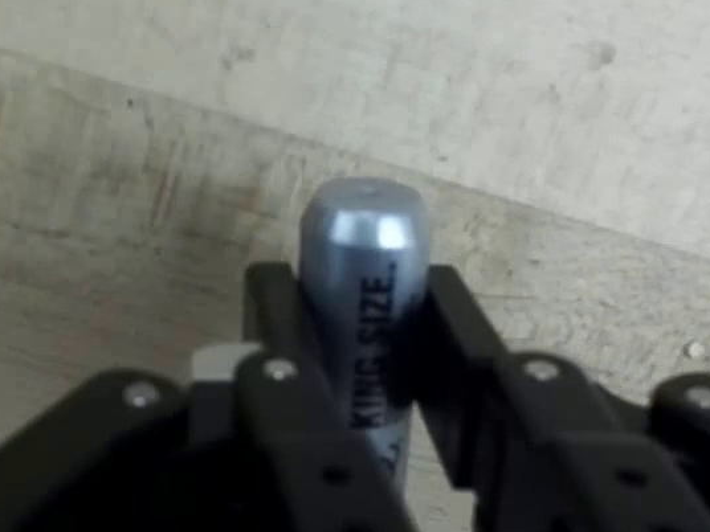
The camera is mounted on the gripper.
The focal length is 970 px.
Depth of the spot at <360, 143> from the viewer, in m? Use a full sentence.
From the lens, the spot at <360, 143> is about 0.192 metres away.
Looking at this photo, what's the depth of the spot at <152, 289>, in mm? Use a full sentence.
The spot at <152, 289> is at a depth of 197 millimetres.
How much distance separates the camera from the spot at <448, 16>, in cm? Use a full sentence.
Relative to the camera, the spot at <448, 16> sits at a depth of 18.4 centimetres.
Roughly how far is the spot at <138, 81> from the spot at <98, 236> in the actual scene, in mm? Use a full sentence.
The estimated distance from the spot at <98, 236> to the spot at <138, 81> is 33 millimetres.
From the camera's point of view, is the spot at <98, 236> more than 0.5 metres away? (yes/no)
no
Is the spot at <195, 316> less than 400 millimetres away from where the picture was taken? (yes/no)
yes
